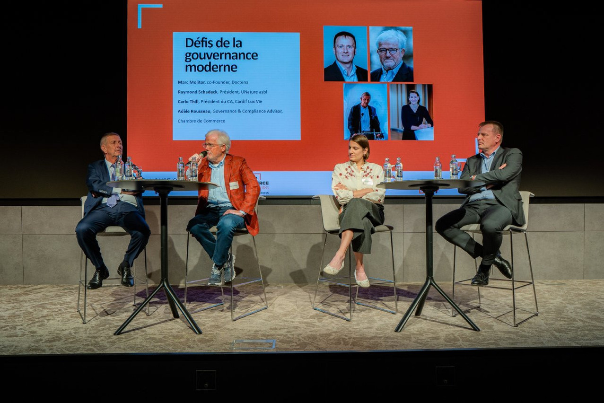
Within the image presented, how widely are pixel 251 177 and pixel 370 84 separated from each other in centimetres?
180

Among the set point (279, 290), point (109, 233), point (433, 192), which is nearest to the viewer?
point (433, 192)

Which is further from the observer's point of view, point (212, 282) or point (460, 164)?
point (460, 164)

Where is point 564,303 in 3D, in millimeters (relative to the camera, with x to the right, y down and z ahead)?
(2111, 825, 3338)

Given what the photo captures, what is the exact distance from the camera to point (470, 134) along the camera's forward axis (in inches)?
174

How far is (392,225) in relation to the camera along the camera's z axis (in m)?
4.46

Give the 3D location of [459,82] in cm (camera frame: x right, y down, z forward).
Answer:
(167, -127, 442)

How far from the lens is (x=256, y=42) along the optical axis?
4309 mm

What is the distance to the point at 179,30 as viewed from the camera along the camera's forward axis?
14.0ft

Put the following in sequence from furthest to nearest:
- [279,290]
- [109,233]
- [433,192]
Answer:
[279,290] → [109,233] → [433,192]

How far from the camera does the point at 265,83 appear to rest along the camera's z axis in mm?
4309

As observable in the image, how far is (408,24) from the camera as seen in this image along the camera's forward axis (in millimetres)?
4395

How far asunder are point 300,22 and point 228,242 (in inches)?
101

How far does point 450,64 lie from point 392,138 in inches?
40.5

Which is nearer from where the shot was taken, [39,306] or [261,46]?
[39,306]

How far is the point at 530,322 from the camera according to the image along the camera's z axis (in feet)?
9.14

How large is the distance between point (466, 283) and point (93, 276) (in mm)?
3508

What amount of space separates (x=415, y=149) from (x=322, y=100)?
1113 millimetres

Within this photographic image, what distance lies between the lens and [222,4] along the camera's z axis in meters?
4.30

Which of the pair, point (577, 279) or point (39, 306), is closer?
point (39, 306)

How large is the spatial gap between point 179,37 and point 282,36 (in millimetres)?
1058

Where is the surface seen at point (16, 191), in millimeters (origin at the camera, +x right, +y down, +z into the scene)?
(-2945, -105, 4277)

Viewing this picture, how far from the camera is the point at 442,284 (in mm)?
4230
